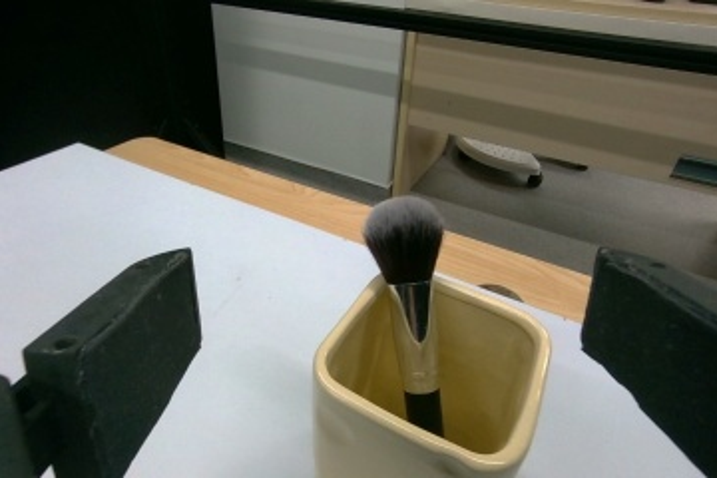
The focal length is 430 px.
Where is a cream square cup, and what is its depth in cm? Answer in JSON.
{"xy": [371, 445], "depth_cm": 15.3}
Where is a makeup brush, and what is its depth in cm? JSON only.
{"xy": [403, 230], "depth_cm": 18.0}
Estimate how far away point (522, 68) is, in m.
1.21
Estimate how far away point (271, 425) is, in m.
0.26
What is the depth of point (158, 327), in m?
0.08
